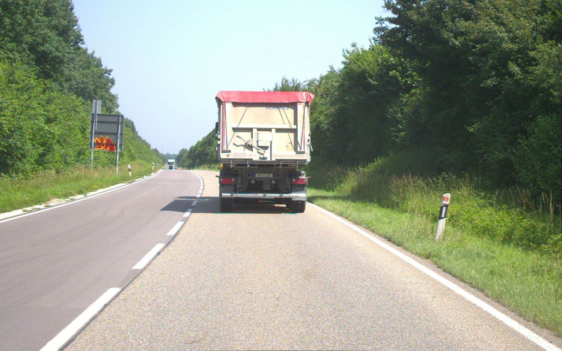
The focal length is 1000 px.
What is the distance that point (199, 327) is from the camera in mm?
9068

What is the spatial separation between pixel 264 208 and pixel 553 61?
9246mm

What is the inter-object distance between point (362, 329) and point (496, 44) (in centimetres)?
2197

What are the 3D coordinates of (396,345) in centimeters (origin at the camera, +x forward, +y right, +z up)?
(826, 97, -142)

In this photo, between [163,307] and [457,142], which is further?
[457,142]

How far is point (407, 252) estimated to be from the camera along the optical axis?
1652 centimetres

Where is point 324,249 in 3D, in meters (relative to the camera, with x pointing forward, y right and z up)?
(17.00, 0.77, -1.30)

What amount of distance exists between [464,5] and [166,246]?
17.8 metres

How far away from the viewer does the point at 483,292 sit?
11588 mm

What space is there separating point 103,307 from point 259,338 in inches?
90.6

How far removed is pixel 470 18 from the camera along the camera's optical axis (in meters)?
31.7

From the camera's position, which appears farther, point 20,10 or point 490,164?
point 20,10

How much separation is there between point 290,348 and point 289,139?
739 inches

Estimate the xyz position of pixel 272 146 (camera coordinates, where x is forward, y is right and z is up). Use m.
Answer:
(26.63, -0.18, 0.66)

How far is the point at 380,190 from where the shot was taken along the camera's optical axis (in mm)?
35273

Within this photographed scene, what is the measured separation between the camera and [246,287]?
11.8 meters

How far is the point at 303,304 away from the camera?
417 inches

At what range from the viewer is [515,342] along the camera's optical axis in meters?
8.41

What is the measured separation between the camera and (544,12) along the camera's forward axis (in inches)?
1172

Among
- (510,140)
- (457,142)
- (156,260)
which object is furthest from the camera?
(457,142)

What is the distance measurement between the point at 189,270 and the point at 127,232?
6351mm

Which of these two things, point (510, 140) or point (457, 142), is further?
point (457, 142)

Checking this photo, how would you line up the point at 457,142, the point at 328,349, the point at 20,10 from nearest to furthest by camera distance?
1. the point at 328,349
2. the point at 457,142
3. the point at 20,10
